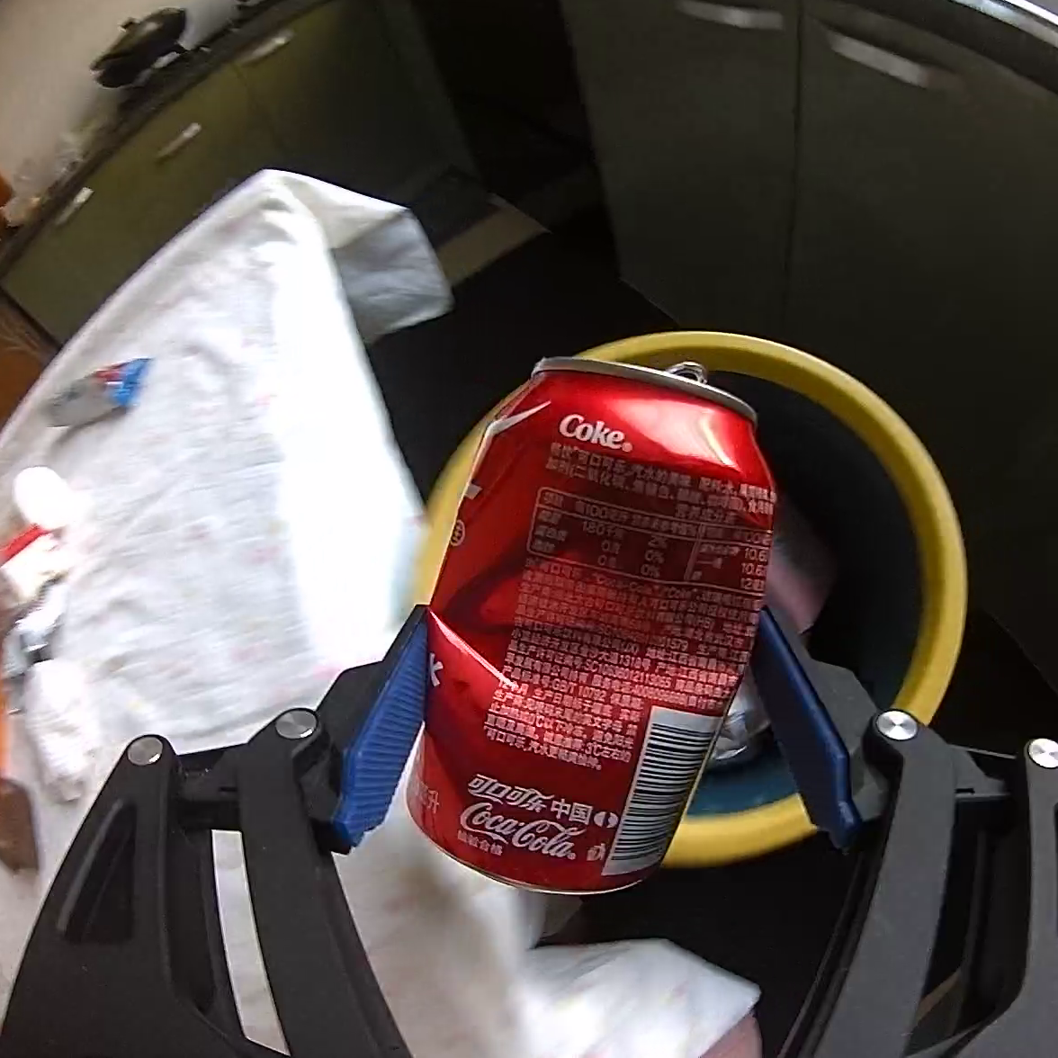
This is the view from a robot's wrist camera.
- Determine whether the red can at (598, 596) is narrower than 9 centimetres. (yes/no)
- yes
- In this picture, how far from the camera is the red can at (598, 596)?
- 9.9 centimetres
